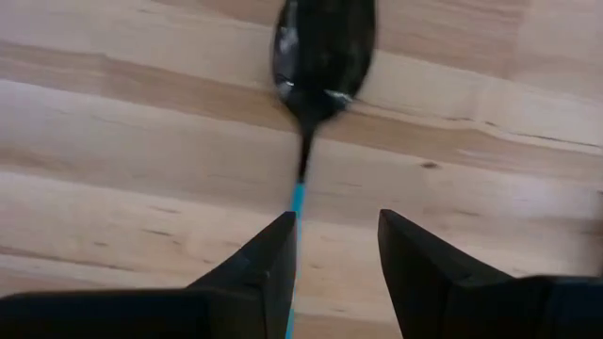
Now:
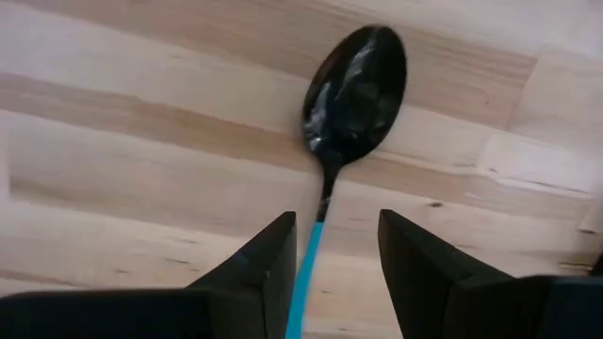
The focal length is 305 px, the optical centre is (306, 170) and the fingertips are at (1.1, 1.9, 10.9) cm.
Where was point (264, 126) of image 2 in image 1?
[236, 82]
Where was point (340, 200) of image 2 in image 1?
[322, 160]
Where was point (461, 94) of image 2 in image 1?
[444, 37]
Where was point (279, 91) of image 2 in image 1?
[247, 43]
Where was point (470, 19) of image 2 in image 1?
out of view
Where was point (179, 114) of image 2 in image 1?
[149, 71]
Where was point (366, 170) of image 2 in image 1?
[346, 127]
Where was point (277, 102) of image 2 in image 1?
[245, 54]
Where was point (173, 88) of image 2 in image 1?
[141, 44]
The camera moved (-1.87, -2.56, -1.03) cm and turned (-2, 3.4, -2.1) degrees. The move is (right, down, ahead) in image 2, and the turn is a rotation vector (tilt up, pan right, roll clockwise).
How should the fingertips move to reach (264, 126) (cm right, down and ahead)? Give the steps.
Match in image 1: (236, 82)
Lens distortion: small
With the camera's turn undone = (236, 82) rotated by (2, -3.4, 2.1) degrees = (219, 66)
Disparity in y = 66 - 126 = -60 px
Pixels from centre = 66 - 170 = -104 px
Depth = (focal length * move down - pixels from centre * move ahead) / disparity = (305 * (-2.56) - (-104) * (-1.03)) / (-60) = (-780.8 - 107.12) / (-60) = -887.92 / (-60) = 14.8 cm
Right of the camera = (x - centre x) * depth / focal length = (264 - 306) * 14.8 / 305 = -2.0 cm
Down from the camera = (y - centre y) * depth / focal length = (126 - 170) * 14.8 / 305 = -2.1 cm
Offset = (right, down, depth) - fingertips = (-2.0, -2.1, 14.8) - (1.1, 1.9, 10.9) = (-3.1, -4.0, 3.9) cm
Between the fingers? no
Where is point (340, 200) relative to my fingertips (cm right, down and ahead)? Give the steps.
Match in image 1: (322, 160)
Lens distortion: small
With the camera's turn undone = (322, 160) rotated by (2, -3.4, 2.1) degrees = (304, 150)
Disparity in y = 150 - 200 = -50 px
Pixels from centre = 150 - 170 = -20 px
Depth = (focal length * move down - pixels from centre * move ahead) / disparity = (305 * (-2.56) - (-20) * (-1.03)) / (-50) = (-780.8 - 20.6) / (-50) = -801.4 / (-50) = 16.0 cm
Right of the camera = (x - centre x) * depth / focal length = (340 - 306) * 16.0 / 305 = 1.8 cm
Down from the camera = (y - centre y) * depth / focal length = (200 - 170) * 16.0 / 305 = 1.6 cm
Offset = (right, down, depth) - fingertips = (1.8, 1.6, 16.0) - (1.1, 1.9, 10.9) = (0.7, -0.3, 5.1) cm
Between the fingers? no
